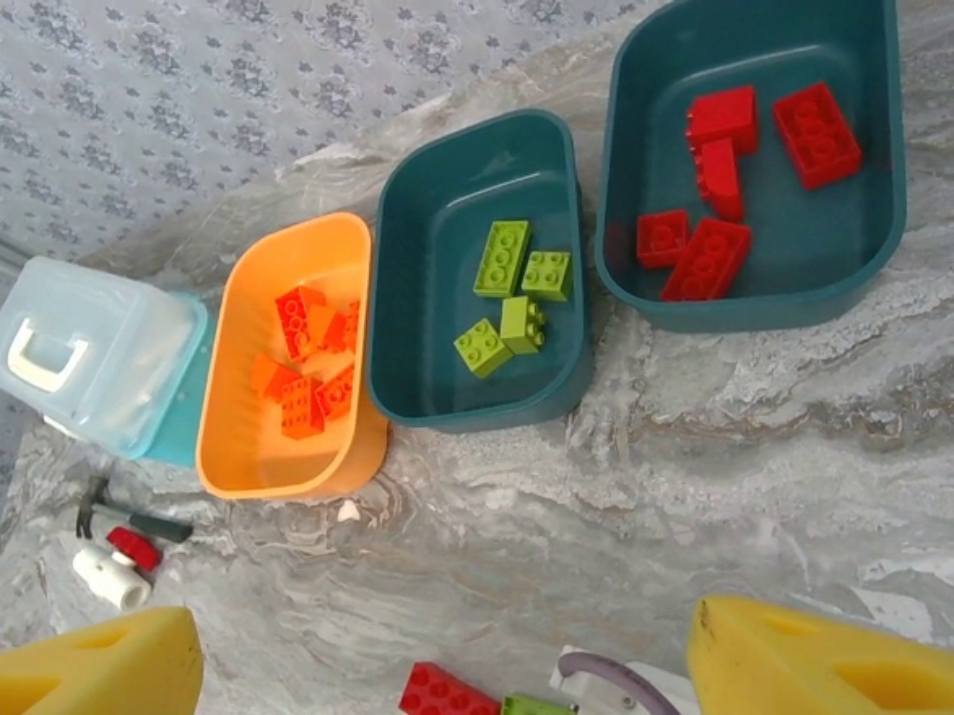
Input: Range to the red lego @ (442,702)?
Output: 40.4 centimetres from the camera.
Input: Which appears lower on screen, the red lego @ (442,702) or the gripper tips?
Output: The red lego @ (442,702) is lower in the shot.
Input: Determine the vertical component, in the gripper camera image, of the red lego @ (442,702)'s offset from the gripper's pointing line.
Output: Go 28.1 centimetres down.
